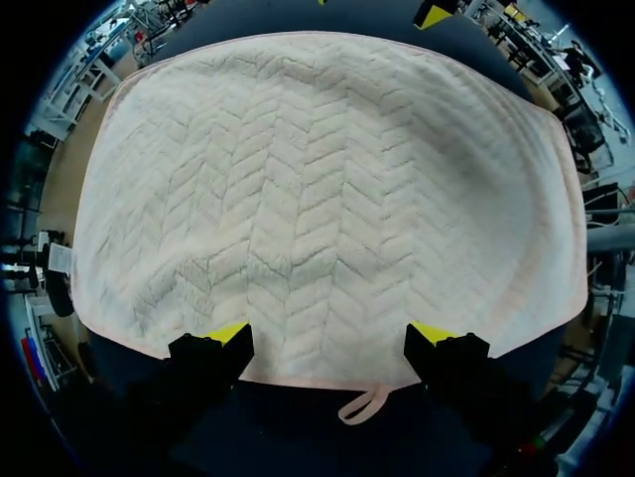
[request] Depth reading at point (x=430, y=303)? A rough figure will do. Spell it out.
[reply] one hundred twenty-eight millimetres
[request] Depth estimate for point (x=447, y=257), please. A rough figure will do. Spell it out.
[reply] one hundred thirty-one millimetres
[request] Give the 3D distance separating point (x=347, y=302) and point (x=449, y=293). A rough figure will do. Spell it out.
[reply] seventy-five millimetres
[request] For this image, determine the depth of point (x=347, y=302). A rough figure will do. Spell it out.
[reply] one hundred twenty-five millimetres
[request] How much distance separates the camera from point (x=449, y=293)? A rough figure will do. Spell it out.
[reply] one hundred twenty-nine millimetres
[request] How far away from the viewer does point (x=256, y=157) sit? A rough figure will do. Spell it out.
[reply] one hundred twenty-seven millimetres
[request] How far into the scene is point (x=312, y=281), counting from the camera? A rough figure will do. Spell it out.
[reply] one hundred twenty-five millimetres
